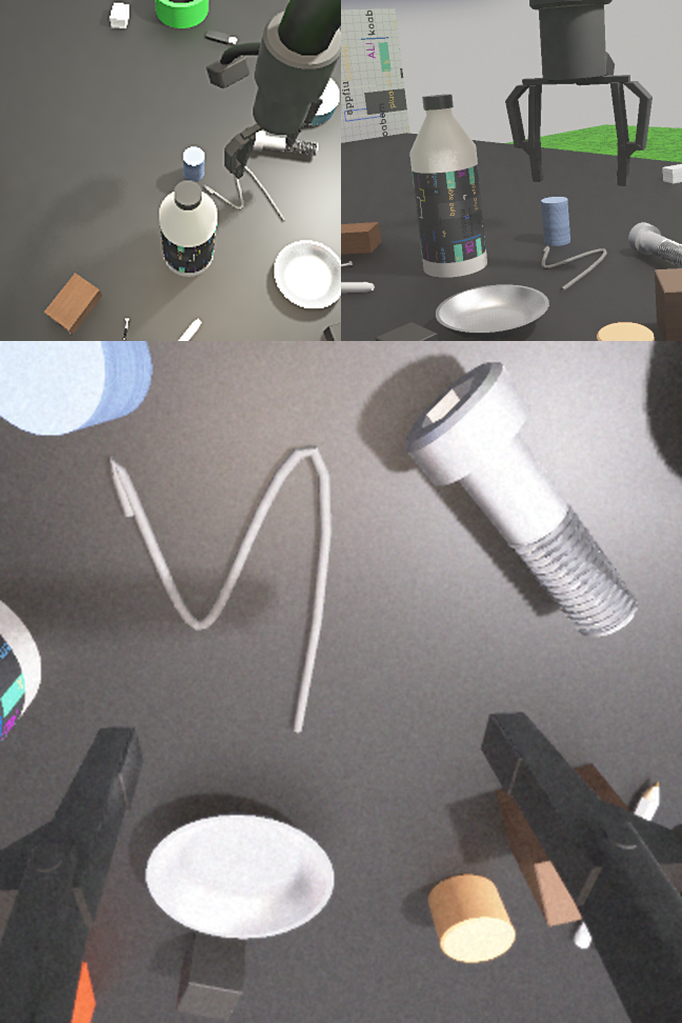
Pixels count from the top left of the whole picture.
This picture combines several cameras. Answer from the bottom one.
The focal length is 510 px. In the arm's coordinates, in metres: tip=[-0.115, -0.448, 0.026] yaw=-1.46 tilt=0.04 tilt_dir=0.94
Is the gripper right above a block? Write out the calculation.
Block: at (212, 975)
Going straight down, the gripper lands at: (297, 594)
Offset right in the image: about -0.048 m
Offset up in the image: about -0.207 m
Image right, in the arm's axes = (cos(yaw), sin(yaw)) = (cos(-1.46), sin(-1.46)) = (0.111, -0.994)
Image up, in the arm's axes = (-sin(yaw), cos(yaw)) = (0.994, 0.111)
Move = offset right * image right + offset up * image up = -0.048 * (0.111, -0.994) + (-0.207) * (0.994, 0.111) = (-0.211, 0.025) m
Goal = tip + move = (-0.115, -0.448) + (-0.211, 0.025) = (-0.326, -0.423) m
Length of the move = sqrt((-0.211)^2 + 0.025^2) = 0.212 m
Lined up (within 0.02 m)? 0.212 >= 0.02, so no
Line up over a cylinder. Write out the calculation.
Cylinder: at (59, 381)
Going straight down, the gripper lands at: (297, 594)
Offset right in the image: about -0.055 m
Offset up in the image: about 0.070 m
Image right, in the arm's axes = (cos(yaw), sin(yaw)) = (cos(-1.46), sin(-1.46)) = (0.111, -0.994)
Image up, in the arm's axes = (-sin(yaw), cos(yaw)) = (0.994, 0.111)
Move = offset right * image right + offset up * image up = -0.055 * (0.111, -0.994) + 0.070 * (0.994, 0.111) = (0.063, 0.062) m
Goal = tip + move = (-0.115, -0.448) + (0.063, 0.062) = (-0.052, -0.386) m
Length of the move = sqrt(0.063^2 + 0.062^2) = 0.088 m
Lined up already (within 0.02 m)? 0.088 >= 0.02, so no
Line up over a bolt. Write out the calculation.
Bolt: at (519, 494)
Going straight down, the gripper lands at: (297, 594)
Offset right in the image: about 0.062 m
Offset up in the image: about 0.039 m
Image right, in the arm's axes = (cos(yaw), sin(yaw)) = (cos(-1.46), sin(-1.46)) = (0.111, -0.994)
Image up, in the arm's axes = (-sin(yaw), cos(yaw)) = (0.994, 0.111)
Move = offset right * image right + offset up * image up = 0.062 * (0.111, -0.994) + 0.039 * (0.994, 0.111) = (0.046, -0.057) m
Goal = tip + move = (-0.115, -0.448) + (0.046, -0.057) = (-0.069, -0.505) m
Length of the move = sqrt(0.046^2 + (-0.057)^2) = 0.073 m
Lined up already (within 0.02 m)? 0.073 >= 0.02, so no
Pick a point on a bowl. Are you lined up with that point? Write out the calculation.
Bowl: at (240, 876)
Going straight down, the gripper lands at: (297, 594)
Offset right in the image: about -0.030 m
Offset up in the image: about -0.152 m
Image right, in the arm's axes = (cos(yaw), sin(yaw)) = (cos(-1.46), sin(-1.46)) = (0.111, -0.994)
Image up, in the arm's axes = (-sin(yaw), cos(yaw)) = (0.994, 0.111)
Move = offset right * image right + offset up * image up = -0.030 * (0.111, -0.994) + (-0.152) * (0.994, 0.111) = (-0.154, 0.013) m
Goal = tip + move = (-0.115, -0.448) + (-0.154, 0.013) = (-0.269, -0.435) m
Length of the move = sqrt((-0.154)^2 + 0.013^2) = 0.155 m
Lined up (within 0.02 m)? 0.155 >= 0.02, so no
